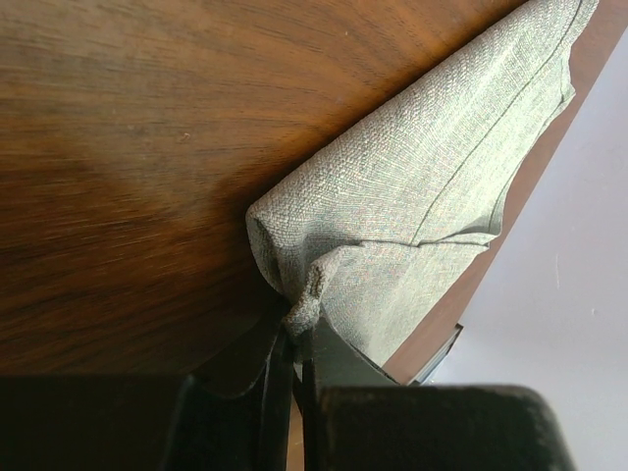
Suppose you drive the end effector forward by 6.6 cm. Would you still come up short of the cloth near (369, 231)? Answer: nope
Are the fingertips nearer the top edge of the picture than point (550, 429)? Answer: yep
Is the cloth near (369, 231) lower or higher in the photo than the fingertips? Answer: higher
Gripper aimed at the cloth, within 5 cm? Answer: yep
